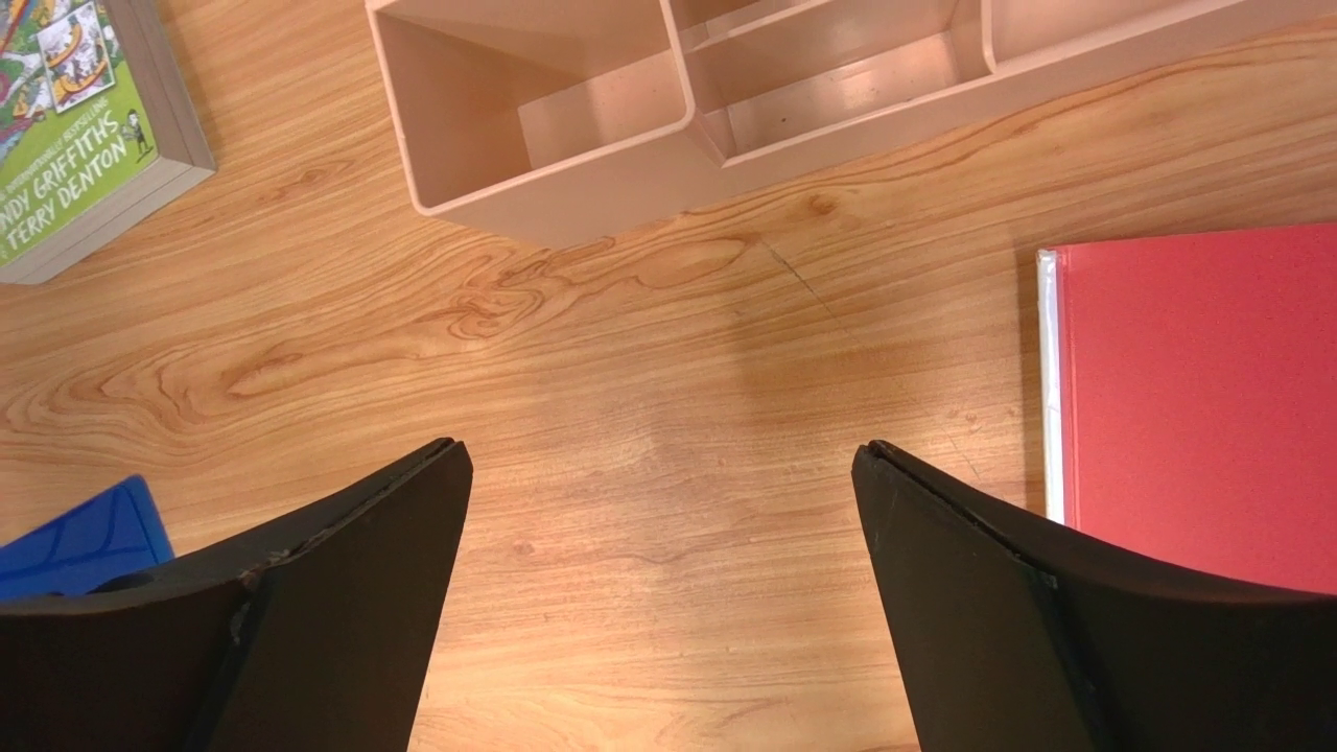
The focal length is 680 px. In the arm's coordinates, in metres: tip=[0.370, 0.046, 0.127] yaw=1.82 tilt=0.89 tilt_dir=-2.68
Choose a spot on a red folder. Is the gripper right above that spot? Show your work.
Red folder: at (1191, 327)
Where the gripper would land: (736, 413)
Offset right in the picture ≈ 0.142 m
Offset up in the picture ≈ 0.029 m
Picture right, in the arm's axes = (cos(yaw), sin(yaw)) = (cos(1.82), sin(1.82)) = (-0.247, 0.969)
Picture up, in the arm's axes = (-sin(yaw), cos(yaw)) = (-0.969, -0.247)
Move = offset right × picture right + offset up × picture up = 0.142 × (-0.247, 0.969) + 0.029 × (-0.969, -0.247) = (-0.063, 0.130) m
New position = tip + move = (0.370, 0.046) + (-0.063, 0.130) = (0.307, 0.176) m
Length of the move = √((-0.063)² + 0.130²) = 0.144 m
Lined up (within 0.02 m)? 0.144 ≥ 0.02, so no
